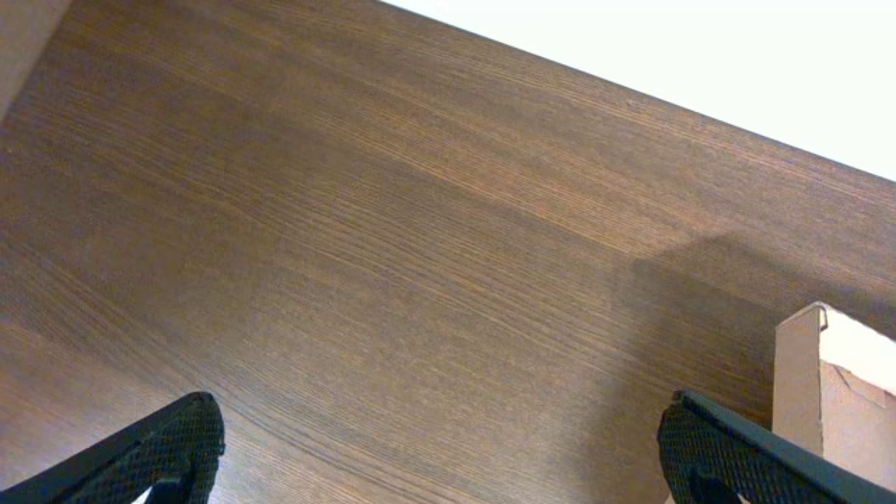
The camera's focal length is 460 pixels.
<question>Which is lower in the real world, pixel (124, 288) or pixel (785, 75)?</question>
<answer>Pixel (124, 288).</answer>
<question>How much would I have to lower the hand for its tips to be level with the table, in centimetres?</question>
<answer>Approx. 30.7cm.</answer>
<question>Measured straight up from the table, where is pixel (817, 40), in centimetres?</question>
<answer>Approx. 11.8cm.</answer>
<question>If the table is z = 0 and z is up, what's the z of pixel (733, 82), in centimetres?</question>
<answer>Approx. 5.1cm.</answer>
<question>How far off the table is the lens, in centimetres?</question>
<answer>Approx. 40.6cm.</answer>
